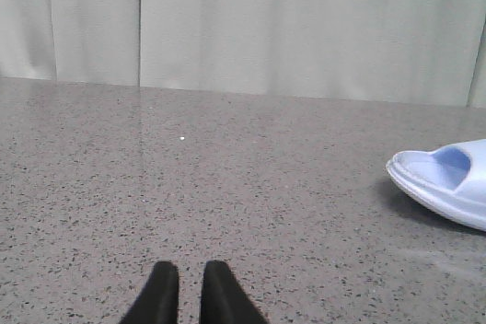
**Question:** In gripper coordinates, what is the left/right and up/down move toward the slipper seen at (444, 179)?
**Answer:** 7.3 inches to the right; 2.1 inches down

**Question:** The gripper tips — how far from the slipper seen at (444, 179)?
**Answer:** approx. 11.2 inches

